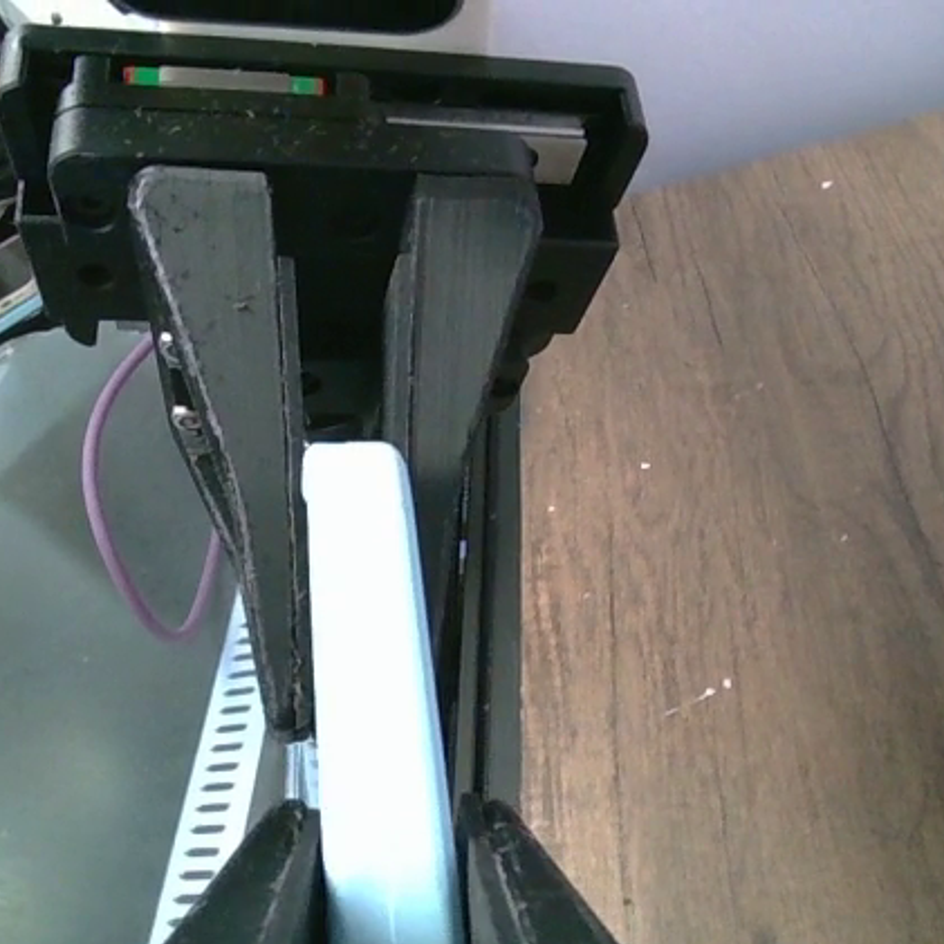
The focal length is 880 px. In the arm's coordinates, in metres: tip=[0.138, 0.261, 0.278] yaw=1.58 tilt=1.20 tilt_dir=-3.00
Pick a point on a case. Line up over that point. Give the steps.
Case: pixel (377, 718)
Where the gripper would land: (391, 853)
Error right in the image ≈ 0.004 m
Error up in the image ≈ 0.006 m
Image right, in the arm's axes = (cos(yaw), sin(yaw)) = (cos(1.58), sin(1.58)) = (-0.009, 1.000)
Image up, in the arm's axes = (-sin(yaw), cos(yaw)) = (-1.000, -0.009)
Move = error right × image right + error up × image up = 0.004 × (-0.009, 1.000) + 0.006 × (-1.000, -0.009) = (-0.006, 0.004) m
Target = tip + move = (0.138, 0.261) + (-0.006, 0.004) = (0.132, 0.265) m
Distance to move = √((-0.006)² + 0.004²) = 0.007 m
Lined up already (within 0.02 m)? 0.007 < 0.02, so yes
